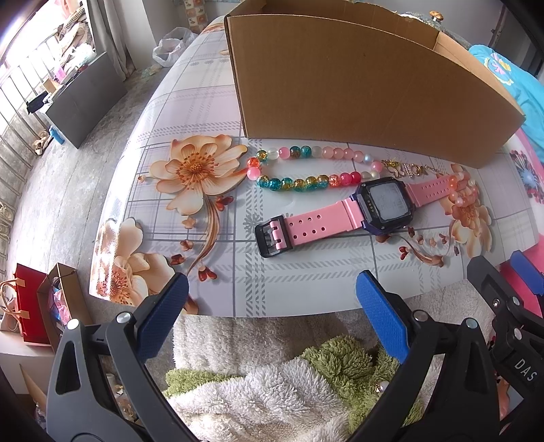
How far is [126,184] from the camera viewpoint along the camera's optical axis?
0.586ft

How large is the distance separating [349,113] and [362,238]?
0.362ft

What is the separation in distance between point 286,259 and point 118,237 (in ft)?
0.523

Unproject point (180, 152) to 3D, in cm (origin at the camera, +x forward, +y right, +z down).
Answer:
(18.4, -9.2, -6.3)

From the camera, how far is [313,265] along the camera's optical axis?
14.9cm

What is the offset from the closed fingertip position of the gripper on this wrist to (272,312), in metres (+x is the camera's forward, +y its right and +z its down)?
(0.005, 0.000, 0.033)

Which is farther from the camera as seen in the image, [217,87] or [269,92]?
[217,87]

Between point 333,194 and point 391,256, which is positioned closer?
point 391,256

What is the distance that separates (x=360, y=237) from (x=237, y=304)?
10.8 centimetres

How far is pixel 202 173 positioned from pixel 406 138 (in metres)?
0.211

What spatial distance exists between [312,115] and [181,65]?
0.264 meters

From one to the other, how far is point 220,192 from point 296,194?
0.065 metres

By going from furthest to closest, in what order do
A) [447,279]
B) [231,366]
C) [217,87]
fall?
1. [217,87]
2. [231,366]
3. [447,279]

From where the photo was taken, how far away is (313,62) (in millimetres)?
118

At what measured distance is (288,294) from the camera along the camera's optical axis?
0.140 meters

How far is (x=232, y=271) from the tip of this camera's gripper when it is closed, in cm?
3.6

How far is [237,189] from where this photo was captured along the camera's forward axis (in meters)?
0.178

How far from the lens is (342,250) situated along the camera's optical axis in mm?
153

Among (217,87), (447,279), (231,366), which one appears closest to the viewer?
(447,279)

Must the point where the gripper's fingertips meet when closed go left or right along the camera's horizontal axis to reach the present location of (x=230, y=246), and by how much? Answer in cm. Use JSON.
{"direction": "left", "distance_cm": 3.3}

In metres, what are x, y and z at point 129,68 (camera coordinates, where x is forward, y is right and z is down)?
(1.070, -1.184, -1.210)

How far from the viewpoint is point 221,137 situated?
0.632 feet

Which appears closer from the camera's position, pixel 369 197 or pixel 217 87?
pixel 369 197

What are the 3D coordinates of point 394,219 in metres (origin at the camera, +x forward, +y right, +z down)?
(0.151, 0.099, 0.003)

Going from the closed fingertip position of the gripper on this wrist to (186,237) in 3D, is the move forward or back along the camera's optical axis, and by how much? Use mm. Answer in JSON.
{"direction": "forward", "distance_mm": 30}

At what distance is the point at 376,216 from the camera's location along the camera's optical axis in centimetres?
15.4

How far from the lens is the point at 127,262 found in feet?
0.495
